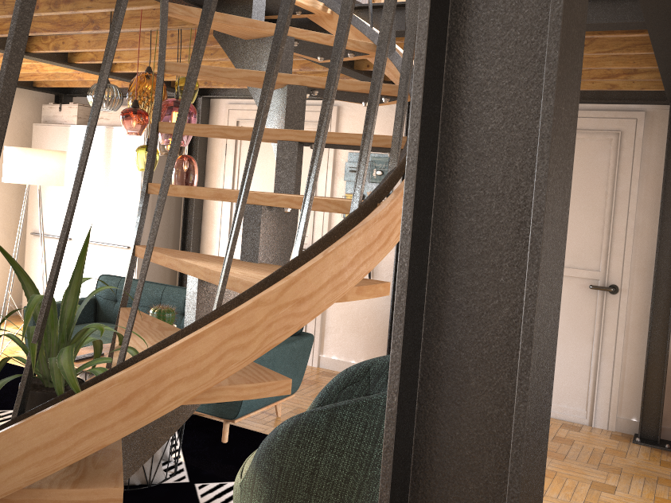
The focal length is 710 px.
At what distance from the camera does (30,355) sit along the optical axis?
1.58 m

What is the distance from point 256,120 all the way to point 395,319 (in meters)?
1.14

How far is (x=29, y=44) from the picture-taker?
4.85 meters

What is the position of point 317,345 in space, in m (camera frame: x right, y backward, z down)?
(-0.16, -6.26, 0.82)

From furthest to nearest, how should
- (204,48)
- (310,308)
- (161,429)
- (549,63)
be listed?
1. (161,429)
2. (310,308)
3. (204,48)
4. (549,63)

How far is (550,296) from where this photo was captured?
0.70 metres

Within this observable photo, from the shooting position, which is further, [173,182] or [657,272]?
[657,272]

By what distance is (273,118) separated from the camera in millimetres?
2858

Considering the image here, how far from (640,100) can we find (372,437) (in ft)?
11.7

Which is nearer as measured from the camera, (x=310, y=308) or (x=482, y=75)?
(x=482, y=75)

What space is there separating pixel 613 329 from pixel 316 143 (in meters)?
3.96

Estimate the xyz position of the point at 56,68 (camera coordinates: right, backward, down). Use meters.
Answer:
(-2.34, -5.83, -1.53)

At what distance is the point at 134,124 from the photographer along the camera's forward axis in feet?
11.9

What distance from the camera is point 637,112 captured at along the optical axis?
4.98m

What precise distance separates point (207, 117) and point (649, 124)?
388 cm

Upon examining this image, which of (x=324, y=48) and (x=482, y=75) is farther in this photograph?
(x=324, y=48)

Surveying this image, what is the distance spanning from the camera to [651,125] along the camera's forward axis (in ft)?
16.3

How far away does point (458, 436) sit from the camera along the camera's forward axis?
2.44ft

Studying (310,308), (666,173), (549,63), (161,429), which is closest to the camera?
(549,63)

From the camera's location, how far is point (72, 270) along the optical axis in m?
6.85

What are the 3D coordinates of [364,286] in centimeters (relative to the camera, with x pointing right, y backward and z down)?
(8, -197, 10)

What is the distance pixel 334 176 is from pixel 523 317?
5.54 m

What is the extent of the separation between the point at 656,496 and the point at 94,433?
3.57 meters
